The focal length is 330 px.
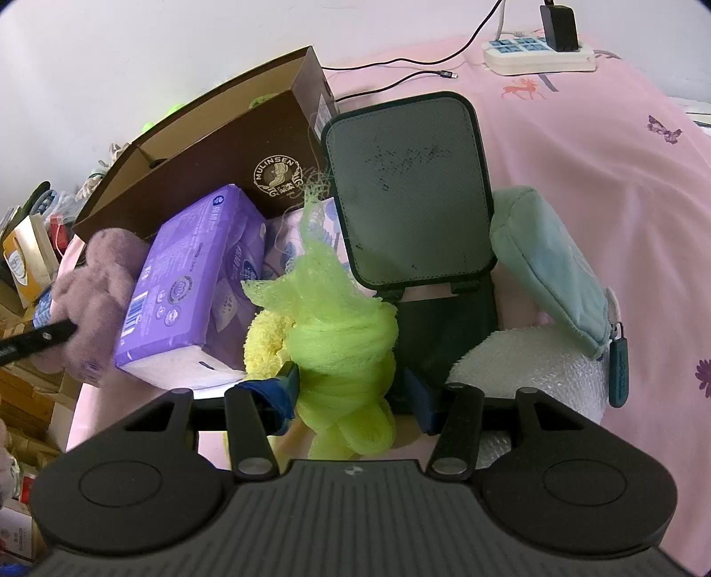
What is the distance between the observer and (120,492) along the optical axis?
0.039m

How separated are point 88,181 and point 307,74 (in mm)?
862

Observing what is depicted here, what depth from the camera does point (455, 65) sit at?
41.8 centimetres

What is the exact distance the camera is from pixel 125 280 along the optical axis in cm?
25.3

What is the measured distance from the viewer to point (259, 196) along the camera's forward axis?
29.4 centimetres

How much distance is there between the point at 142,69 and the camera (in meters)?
0.539

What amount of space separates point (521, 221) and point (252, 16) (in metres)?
0.692

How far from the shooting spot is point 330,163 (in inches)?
5.76

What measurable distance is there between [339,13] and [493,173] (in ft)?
1.668

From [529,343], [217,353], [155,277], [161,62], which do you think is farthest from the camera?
[161,62]

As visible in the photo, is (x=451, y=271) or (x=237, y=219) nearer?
(x=451, y=271)

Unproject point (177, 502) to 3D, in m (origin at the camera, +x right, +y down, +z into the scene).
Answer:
(-0.030, 0.036, 0.041)

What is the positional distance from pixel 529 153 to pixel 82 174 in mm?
1242

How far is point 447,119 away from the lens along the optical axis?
126 mm

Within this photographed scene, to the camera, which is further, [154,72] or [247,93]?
[154,72]

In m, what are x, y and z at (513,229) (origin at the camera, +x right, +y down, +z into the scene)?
(0.061, -0.023, 0.117)

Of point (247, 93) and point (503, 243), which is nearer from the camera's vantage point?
point (503, 243)

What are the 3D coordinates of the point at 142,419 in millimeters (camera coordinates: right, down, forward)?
(-54, 33, 67)

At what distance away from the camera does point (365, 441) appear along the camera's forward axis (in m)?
0.132

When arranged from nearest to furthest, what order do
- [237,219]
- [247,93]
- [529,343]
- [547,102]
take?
[529,343] → [237,219] → [547,102] → [247,93]

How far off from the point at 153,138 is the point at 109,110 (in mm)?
474

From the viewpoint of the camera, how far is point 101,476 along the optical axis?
4.1 cm

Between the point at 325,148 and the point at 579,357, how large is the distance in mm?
143
